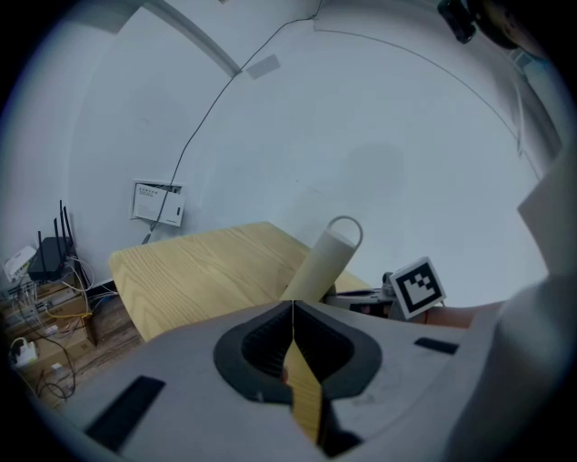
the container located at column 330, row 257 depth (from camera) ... 18 cm
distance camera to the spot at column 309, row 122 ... 55 cm
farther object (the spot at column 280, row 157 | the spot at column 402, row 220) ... the spot at column 280, row 157
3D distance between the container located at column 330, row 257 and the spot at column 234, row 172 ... 73 cm
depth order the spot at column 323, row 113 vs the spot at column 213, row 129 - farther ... the spot at column 213, row 129
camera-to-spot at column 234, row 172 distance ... 71 cm
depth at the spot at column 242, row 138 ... 66 cm
